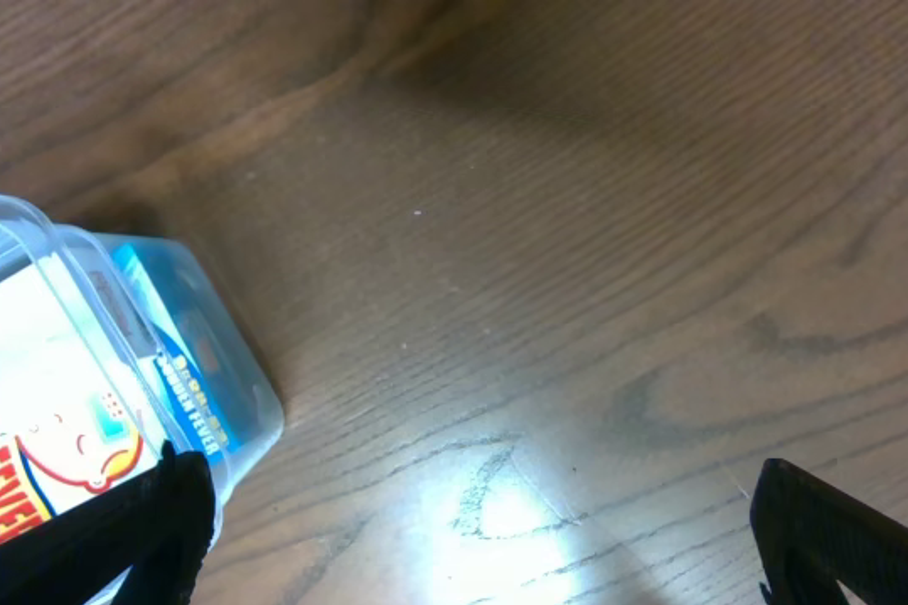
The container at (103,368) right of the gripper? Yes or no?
no
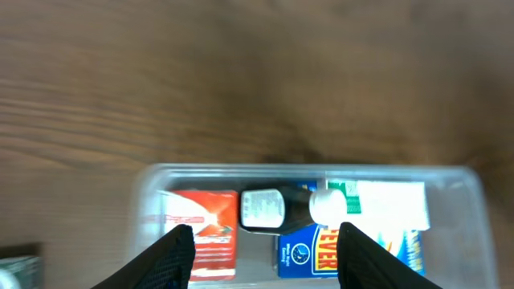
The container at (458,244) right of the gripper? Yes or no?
yes
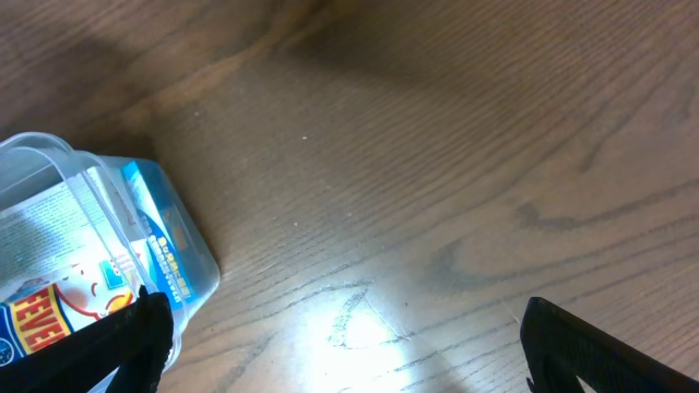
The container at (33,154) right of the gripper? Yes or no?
no
